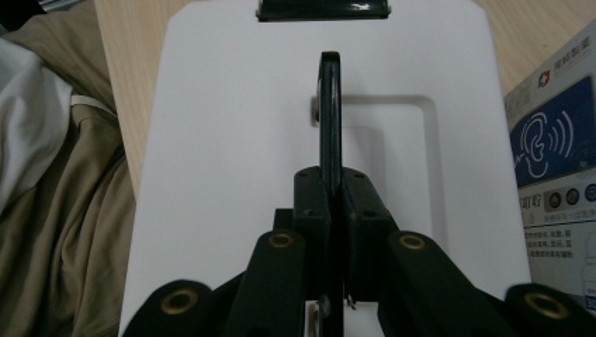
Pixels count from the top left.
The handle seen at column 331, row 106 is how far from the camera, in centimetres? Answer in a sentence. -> Seen from the camera, the handle seen at column 331, row 106 lies at a depth of 9.8 centimetres.
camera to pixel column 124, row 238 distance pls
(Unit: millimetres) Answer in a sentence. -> In this image, the depth of pixel column 124, row 238 is roughly 305 millimetres.
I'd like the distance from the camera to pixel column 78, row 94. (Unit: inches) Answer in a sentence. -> Along the camera's viewing axis, pixel column 78, row 94 is 13.4 inches out.
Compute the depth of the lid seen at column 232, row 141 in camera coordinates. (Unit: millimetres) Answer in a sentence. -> From the lens, the lid seen at column 232, row 141 is about 142 millimetres away.
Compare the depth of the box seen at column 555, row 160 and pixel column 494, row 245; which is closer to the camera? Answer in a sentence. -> The nearer to the camera, of the box seen at column 555, row 160 and pixel column 494, row 245, is pixel column 494, row 245.
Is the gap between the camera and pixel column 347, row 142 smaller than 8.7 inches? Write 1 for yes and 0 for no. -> 1
